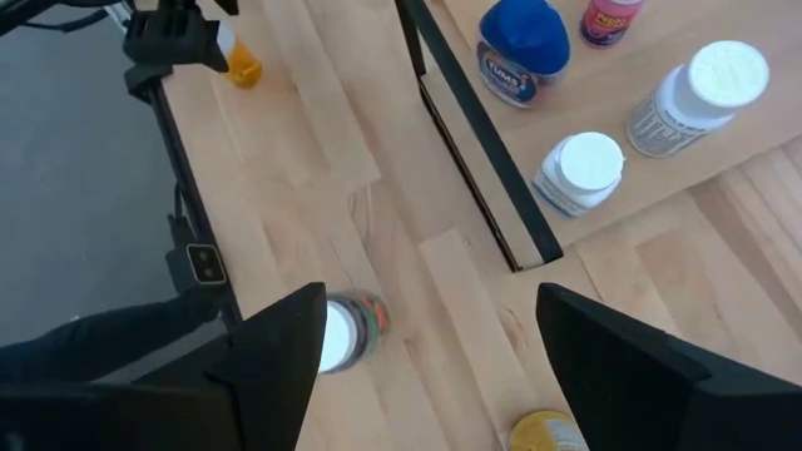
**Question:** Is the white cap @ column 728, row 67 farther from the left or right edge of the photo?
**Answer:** left

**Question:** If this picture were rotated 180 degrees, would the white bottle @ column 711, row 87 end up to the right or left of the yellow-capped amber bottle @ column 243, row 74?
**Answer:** left

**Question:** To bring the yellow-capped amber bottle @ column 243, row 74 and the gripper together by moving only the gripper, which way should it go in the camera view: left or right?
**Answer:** left

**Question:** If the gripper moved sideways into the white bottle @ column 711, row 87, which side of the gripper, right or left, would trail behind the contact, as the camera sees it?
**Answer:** left

